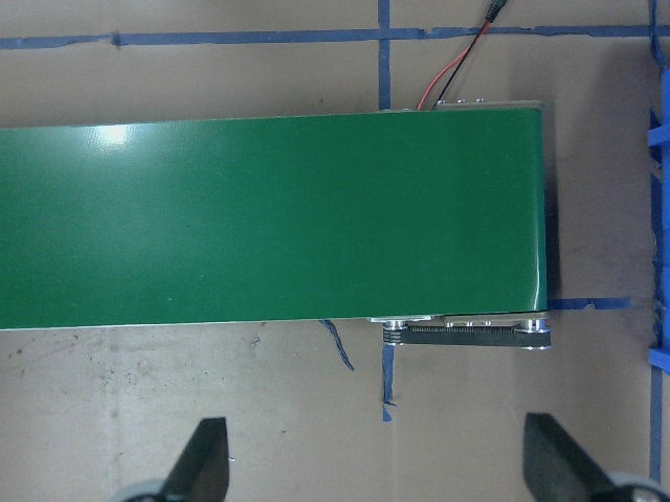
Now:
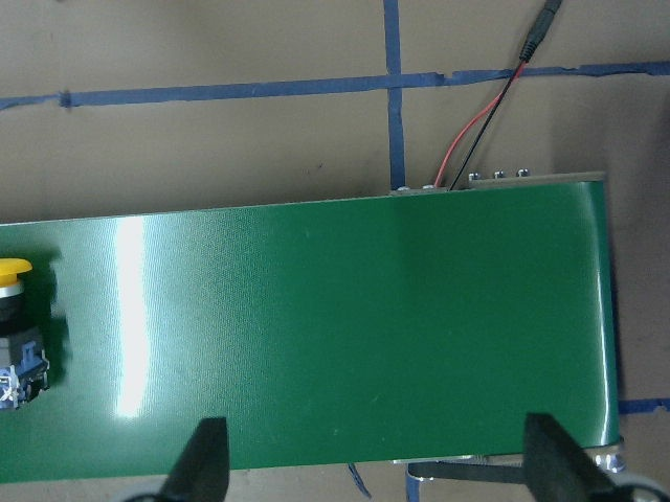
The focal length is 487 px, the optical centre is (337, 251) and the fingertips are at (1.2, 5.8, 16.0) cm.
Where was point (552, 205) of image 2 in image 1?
[500, 124]
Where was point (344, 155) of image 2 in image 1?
[342, 92]
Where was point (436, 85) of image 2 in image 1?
[417, 38]
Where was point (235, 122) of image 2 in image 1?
[254, 62]
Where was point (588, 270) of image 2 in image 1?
[527, 176]
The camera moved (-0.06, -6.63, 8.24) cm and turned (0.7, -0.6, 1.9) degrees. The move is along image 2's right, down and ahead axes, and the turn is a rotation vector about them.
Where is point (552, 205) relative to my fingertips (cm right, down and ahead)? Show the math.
Same point in image 1: (500, 124)
Lens distortion: small
Without the rotation = (500, 124) rotated by (-0.7, 0.6, -1.9) degrees = (501, 124)
Shift in y = 124 - 205 = -81 px
Pixels from centre = 124 - 251 = -127 px
Depth = (focal length * move down - pixels from centre * move ahead) / shift = (487 * (-6.63) - (-127) * 8.24) / (-81) = (-3228.81 - (-1046.48)) / (-81) = -2182.33 / (-81) = 26.9 cm
Right of the camera = (x - centre x) * depth / focal length = (552 - 337) * 26.9 / 487 = 11.9 cm
Down from the camera = (y - centre y) * depth / focal length = (205 - 251) * 26.9 / 487 = -2.5 cm
Offset = (right, down, depth) - fingertips = (11.9, -2.5, 26.9) - (1.2, 5.8, 16.0) = (10.7, -8.3, 10.9) cm
Would the fingertips close on that exact spot? no
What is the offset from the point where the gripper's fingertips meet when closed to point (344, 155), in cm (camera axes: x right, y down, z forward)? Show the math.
Same point in image 1: (342, 92)
Lens distortion: small
Without the rotation = (342, 92) rotated by (-0.7, 0.6, -1.9) degrees = (342, 98)
Shift in y = 98 - 155 = -57 px
Pixels from centre = 98 - 251 = -153 px
Depth = (focal length * move down - pixels from centre * move ahead) / shift = (487 * (-6.63) - (-153) * 8.24) / (-57) = (-3228.81 - (-1260.72)) / (-57) = -1968.09 / (-57) = 34.5 cm
Right of the camera = (x - centre x) * depth / focal length = (344 - 337) * 34.5 / 487 = 0.5 cm
Down from the camera = (y - centre y) * depth / focal length = (155 - 251) * 34.5 / 487 = -6.8 cm
Offset = (right, down, depth) - fingertips = (0.5, -6.8, 34.5) - (1.2, 5.8, 16.0) = (-0.7, -12.6, 18.5) cm
Would the fingertips close on that exact spot? no
